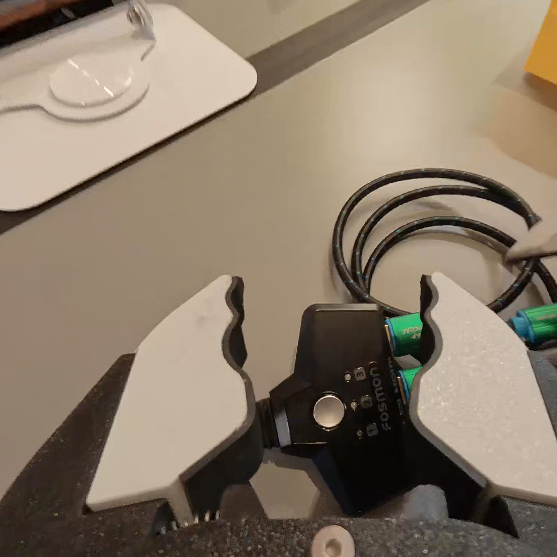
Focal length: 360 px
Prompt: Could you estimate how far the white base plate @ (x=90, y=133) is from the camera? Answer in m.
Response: 0.312

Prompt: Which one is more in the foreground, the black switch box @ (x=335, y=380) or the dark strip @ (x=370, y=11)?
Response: black switch box

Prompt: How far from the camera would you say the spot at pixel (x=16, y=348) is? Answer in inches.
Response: 9.1

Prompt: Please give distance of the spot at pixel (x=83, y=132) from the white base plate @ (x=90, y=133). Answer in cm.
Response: 0.5

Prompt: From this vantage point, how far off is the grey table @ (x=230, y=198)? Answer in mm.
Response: 273

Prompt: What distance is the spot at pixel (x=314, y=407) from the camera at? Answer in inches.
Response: 6.2

